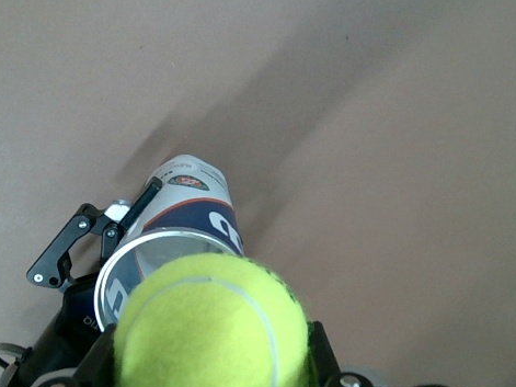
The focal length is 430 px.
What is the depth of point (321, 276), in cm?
45.6
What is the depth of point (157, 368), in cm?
12.2
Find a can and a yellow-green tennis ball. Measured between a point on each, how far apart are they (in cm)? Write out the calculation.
Can: at (190, 216), depth ≈ 21.7 cm
Yellow-green tennis ball: at (211, 336), depth ≈ 12.4 cm
Gap across the image ≈ 3.3 cm
Depth gap = 21.7 − 12.4 = 9.3 cm
Distance = √(gap across the image² + depth gap²) = √(3.3² + 9.3²) = 9.9 cm
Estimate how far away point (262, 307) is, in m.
0.134
